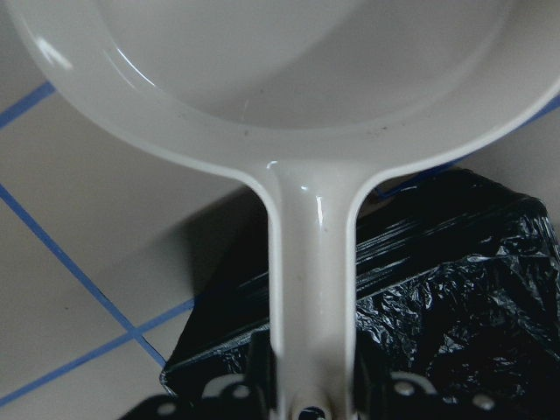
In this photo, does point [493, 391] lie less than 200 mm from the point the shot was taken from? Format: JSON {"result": false}
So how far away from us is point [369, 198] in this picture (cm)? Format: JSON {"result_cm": 37.8}
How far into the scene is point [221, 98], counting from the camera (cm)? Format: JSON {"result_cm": 19.4}
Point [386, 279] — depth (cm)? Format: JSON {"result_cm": 28.8}
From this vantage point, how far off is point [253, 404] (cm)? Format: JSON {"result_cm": 10.8}
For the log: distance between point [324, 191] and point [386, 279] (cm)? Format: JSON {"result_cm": 16.4}
